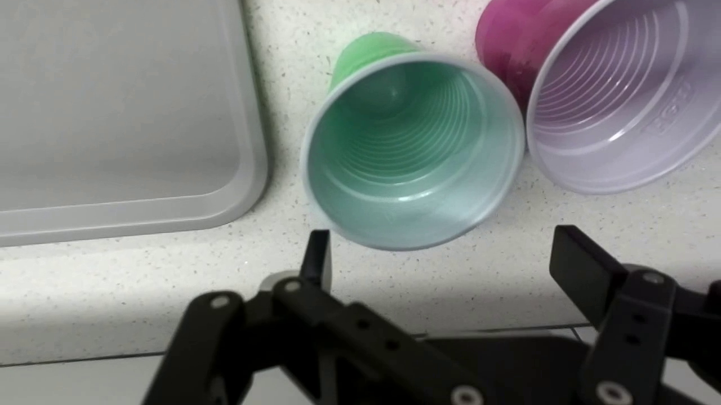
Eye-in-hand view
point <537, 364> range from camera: 3.3 inches.
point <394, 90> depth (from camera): 10.3 inches.
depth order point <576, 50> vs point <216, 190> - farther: Point <216, 190>.
